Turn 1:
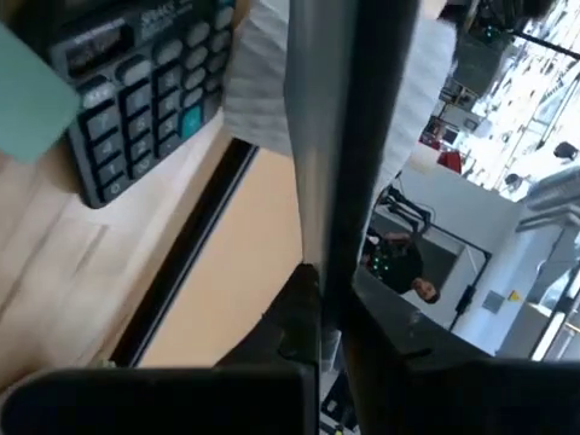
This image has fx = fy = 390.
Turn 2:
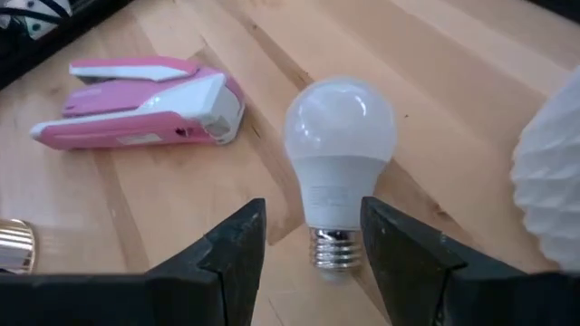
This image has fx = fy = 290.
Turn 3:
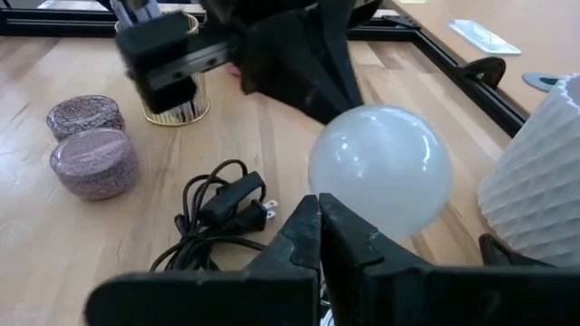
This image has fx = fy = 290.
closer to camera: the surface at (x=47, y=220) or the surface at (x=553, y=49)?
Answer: The surface at (x=47, y=220).
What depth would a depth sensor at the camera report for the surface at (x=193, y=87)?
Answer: ~17.8 cm.
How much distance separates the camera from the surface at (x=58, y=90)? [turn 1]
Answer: ~11.7 cm.
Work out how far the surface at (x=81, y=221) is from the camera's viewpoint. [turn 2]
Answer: ~21.7 cm.
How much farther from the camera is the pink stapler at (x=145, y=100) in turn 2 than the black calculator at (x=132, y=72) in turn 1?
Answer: 2.9 cm.
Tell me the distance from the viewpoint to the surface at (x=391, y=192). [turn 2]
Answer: ~16.4 cm.
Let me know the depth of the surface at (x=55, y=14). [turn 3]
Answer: ~49.4 cm.
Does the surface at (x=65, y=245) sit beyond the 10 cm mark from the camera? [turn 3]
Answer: Yep.
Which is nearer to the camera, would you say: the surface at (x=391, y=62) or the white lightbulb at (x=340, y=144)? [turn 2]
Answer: The white lightbulb at (x=340, y=144).
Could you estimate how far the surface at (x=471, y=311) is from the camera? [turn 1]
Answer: ~355.8 cm.
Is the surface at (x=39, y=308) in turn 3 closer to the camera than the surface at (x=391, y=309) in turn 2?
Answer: Nope.
